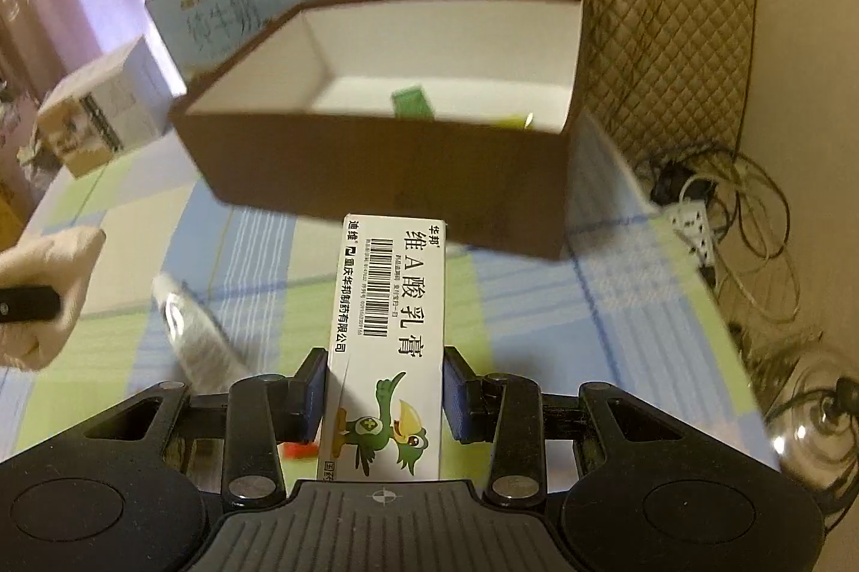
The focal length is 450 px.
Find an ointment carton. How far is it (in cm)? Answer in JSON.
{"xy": [390, 316], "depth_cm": 13.8}
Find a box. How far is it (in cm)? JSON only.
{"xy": [384, 177], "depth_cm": 31.4}
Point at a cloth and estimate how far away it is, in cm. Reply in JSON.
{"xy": [69, 259], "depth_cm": 19.9}
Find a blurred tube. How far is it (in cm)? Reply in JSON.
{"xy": [192, 334], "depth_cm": 33.3}
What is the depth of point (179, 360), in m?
0.321
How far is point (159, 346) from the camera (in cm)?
34.6
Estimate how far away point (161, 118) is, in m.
0.606
